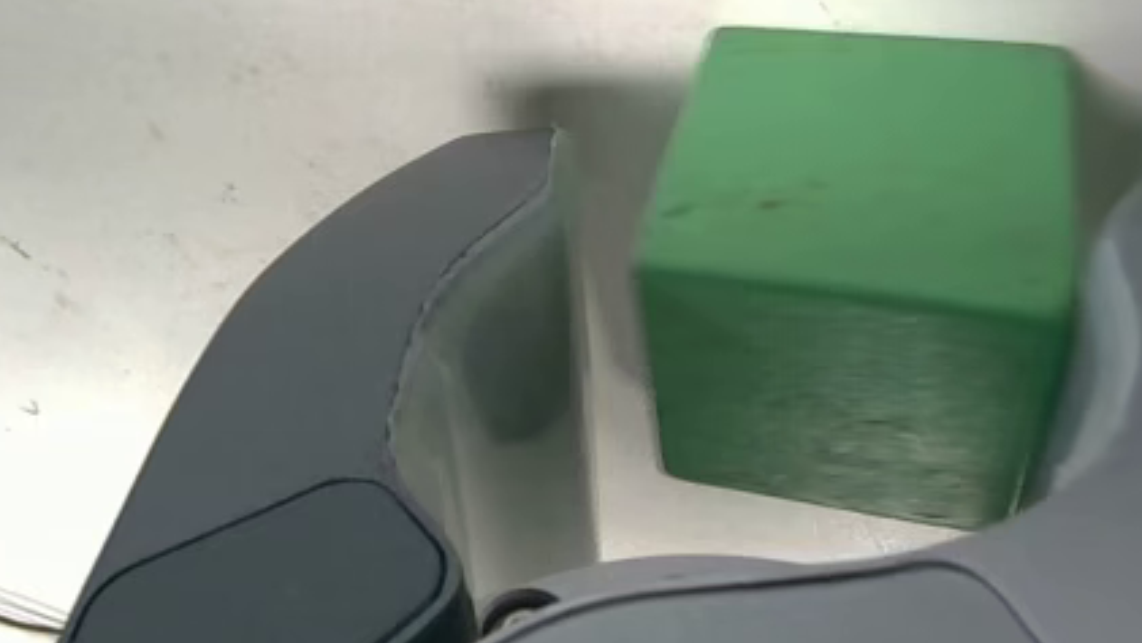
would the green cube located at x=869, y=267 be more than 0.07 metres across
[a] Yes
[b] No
b
